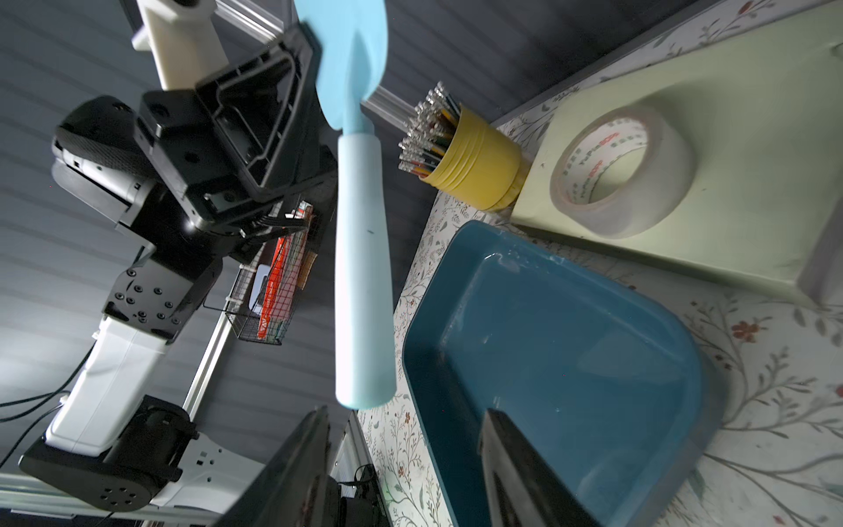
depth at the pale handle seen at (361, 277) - 108 millimetres
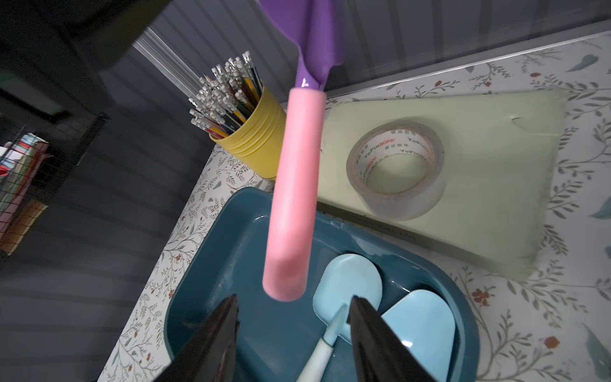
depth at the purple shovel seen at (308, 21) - 89 millimetres
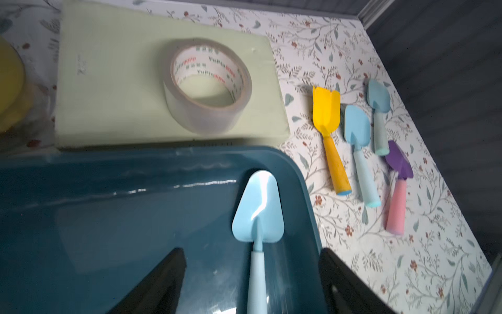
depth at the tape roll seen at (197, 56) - 214 millimetres
